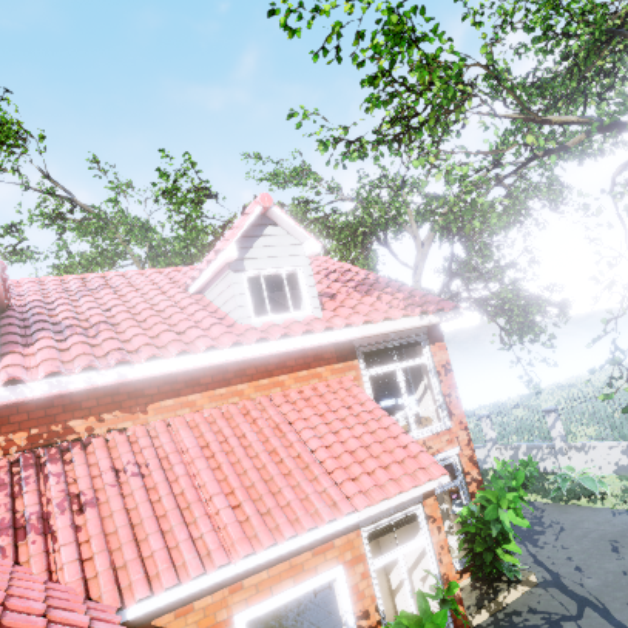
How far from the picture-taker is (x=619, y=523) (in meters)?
12.8

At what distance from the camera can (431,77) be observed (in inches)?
316

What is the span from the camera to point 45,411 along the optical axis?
822 cm

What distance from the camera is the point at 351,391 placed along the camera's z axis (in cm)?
1055

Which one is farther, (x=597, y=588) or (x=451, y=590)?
(x=597, y=588)

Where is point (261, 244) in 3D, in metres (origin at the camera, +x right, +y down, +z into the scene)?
(-1.11, -1.52, 10.73)

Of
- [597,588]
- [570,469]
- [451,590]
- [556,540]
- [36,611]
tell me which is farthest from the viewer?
[570,469]

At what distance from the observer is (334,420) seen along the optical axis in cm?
952

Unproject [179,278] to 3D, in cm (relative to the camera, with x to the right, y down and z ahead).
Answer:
(-355, -96, 1335)

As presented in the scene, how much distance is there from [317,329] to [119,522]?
4.96 m

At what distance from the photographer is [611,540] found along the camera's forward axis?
11.9m

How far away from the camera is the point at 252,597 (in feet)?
22.9

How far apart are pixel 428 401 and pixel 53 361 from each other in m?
9.05

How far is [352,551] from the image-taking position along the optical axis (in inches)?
308

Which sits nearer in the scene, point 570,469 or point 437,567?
point 437,567

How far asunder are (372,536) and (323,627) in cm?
398

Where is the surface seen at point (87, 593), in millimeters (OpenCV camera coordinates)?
(-2694, 3330, 6110)

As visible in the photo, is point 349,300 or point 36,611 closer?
point 36,611

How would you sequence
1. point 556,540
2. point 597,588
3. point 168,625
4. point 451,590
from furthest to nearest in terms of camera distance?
point 556,540, point 597,588, point 451,590, point 168,625

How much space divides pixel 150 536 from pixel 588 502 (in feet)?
44.5

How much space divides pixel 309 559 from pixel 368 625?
1.44 m

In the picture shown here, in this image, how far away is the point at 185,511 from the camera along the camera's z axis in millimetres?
7370

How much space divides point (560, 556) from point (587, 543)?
2.88ft
